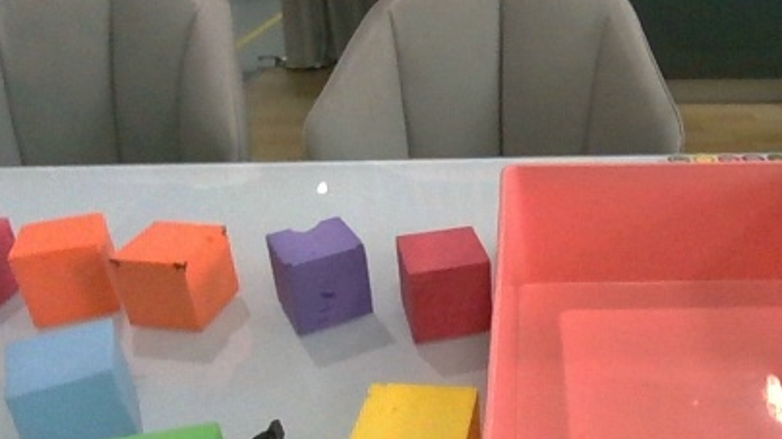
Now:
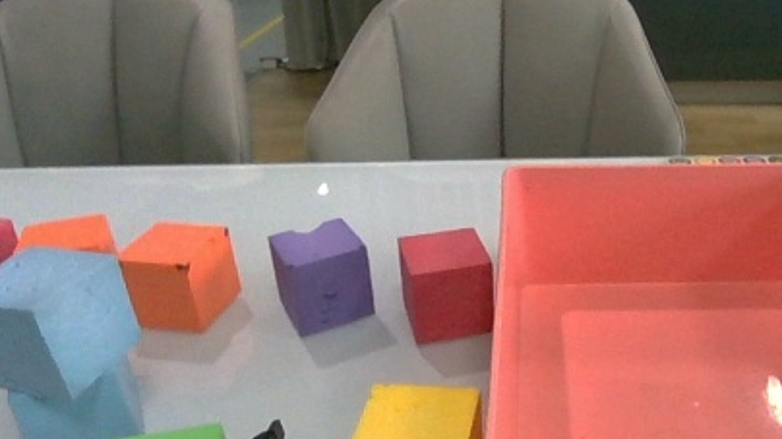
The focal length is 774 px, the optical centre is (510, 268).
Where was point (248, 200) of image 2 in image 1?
[246, 198]
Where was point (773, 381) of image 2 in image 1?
[772, 380]
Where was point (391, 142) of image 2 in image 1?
[390, 140]
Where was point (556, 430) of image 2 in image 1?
[554, 429]
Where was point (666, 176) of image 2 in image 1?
[665, 174]
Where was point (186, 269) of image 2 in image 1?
[184, 268]
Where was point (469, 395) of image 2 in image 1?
[467, 394]
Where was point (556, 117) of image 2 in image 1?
[555, 115]
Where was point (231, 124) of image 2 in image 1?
[229, 123]
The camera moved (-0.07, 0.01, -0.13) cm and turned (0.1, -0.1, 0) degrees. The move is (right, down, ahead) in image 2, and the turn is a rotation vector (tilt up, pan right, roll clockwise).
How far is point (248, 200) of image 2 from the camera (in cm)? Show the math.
In image 1: (246, 198)
Lens distortion: small
Corrected for the turn = (246, 198) rotated by (-0.1, 0.1, 0) degrees = (248, 199)
Parallax in y = 199 - 200 = -1 px, too small to triangulate
Depth by eye: about 80.1 cm
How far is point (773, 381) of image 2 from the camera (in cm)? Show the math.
In image 1: (772, 380)
Lens distortion: small
Corrected for the turn = (772, 380) rotated by (-0.1, 0.1, 0) degrees = (774, 381)
Parallax in x = 774 - 773 = 1 px, too small to triangulate
Depth by eye: about 51.8 cm
